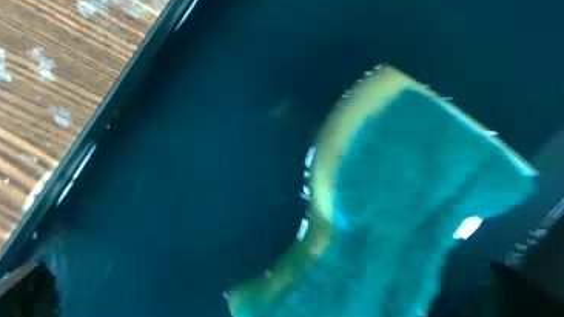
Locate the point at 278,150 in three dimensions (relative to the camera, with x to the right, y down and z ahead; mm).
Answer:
(-2, -4, 186)

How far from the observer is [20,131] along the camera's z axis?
0.559ft

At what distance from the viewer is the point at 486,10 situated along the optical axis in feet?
0.584

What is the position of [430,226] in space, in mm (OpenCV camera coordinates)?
(51, 23, 176)

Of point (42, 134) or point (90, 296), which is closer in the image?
point (42, 134)

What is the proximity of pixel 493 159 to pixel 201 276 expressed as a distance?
0.384ft

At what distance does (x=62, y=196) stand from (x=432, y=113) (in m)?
0.132

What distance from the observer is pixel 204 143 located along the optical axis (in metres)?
0.180

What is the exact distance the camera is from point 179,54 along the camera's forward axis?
0.547 ft

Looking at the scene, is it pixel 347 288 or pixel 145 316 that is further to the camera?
pixel 145 316

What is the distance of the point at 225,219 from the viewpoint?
0.193 m

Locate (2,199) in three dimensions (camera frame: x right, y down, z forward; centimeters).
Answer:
(-10.1, 1.5, 17.8)

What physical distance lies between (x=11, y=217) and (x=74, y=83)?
57mm

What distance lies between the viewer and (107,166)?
7.00 inches

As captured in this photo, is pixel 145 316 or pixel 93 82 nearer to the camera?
pixel 93 82

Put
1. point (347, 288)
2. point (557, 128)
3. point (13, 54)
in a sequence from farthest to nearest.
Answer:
point (557, 128)
point (347, 288)
point (13, 54)

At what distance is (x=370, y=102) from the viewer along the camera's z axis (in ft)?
0.526

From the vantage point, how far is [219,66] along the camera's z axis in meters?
0.170

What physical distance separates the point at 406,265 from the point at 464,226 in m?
0.024

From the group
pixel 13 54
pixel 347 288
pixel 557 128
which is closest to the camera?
pixel 13 54

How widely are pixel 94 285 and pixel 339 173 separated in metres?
0.105

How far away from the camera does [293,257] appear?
19.3 centimetres

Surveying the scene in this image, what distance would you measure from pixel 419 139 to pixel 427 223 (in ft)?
0.105
